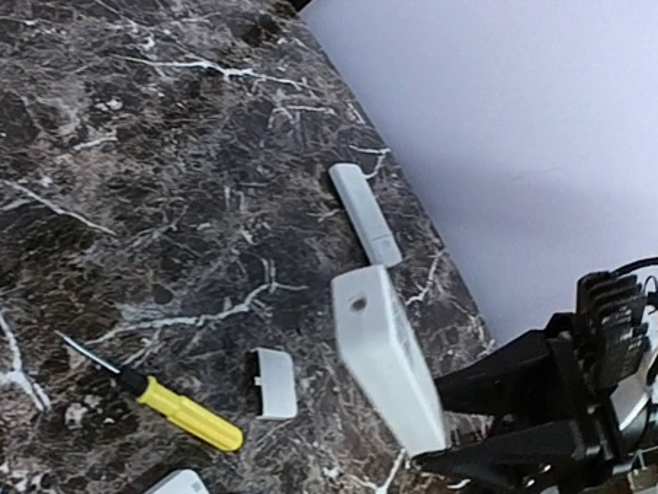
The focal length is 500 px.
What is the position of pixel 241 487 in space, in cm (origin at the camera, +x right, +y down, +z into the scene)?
(-5.9, 16.9, 31.8)

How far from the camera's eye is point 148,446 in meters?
0.281

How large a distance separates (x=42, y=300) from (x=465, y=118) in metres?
0.673

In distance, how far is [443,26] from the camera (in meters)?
0.733

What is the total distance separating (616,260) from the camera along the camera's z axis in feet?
2.295

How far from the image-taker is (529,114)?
71.1 centimetres

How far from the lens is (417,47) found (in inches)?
30.03

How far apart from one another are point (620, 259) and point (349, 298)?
2.273 feet

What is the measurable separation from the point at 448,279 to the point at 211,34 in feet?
1.520

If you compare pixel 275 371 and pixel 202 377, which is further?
pixel 275 371

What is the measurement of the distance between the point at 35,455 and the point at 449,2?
30.97 inches

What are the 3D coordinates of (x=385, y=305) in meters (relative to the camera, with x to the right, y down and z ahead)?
(0.019, 0.019, 0.165)

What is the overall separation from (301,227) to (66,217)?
0.246 metres

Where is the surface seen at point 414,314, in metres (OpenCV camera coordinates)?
(0.105, 0.081, 0.602)

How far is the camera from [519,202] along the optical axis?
0.757 metres

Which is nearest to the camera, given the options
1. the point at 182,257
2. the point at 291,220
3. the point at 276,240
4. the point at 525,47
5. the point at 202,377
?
the point at 202,377

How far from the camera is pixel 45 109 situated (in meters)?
0.325

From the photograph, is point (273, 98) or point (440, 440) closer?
point (440, 440)

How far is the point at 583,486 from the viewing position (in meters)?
0.212

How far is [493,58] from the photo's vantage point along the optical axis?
0.714 m

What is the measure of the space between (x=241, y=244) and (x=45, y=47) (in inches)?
9.61

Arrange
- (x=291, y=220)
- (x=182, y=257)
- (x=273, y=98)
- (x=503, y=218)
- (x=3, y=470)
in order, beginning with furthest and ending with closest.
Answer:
(x=503, y=218), (x=273, y=98), (x=291, y=220), (x=182, y=257), (x=3, y=470)

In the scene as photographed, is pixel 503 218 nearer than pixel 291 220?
No
